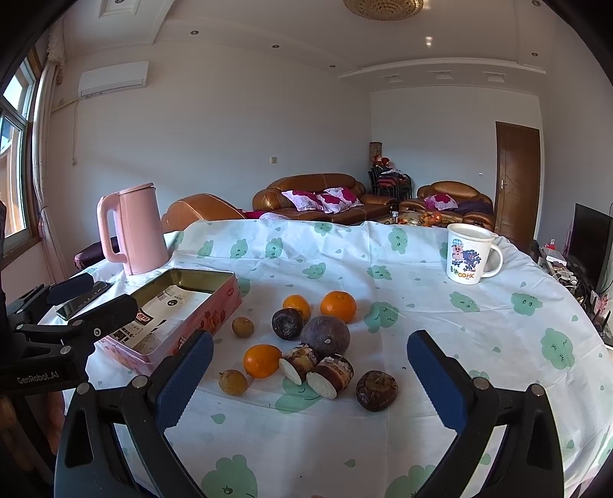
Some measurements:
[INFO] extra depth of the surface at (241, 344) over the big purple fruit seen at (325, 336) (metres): 0.05
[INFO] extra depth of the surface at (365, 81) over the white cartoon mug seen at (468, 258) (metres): 3.09
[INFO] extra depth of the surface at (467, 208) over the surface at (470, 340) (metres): 2.63
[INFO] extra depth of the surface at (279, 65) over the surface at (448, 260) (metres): 2.10
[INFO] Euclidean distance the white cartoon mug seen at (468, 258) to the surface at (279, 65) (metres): 3.69
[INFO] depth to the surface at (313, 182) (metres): 3.21
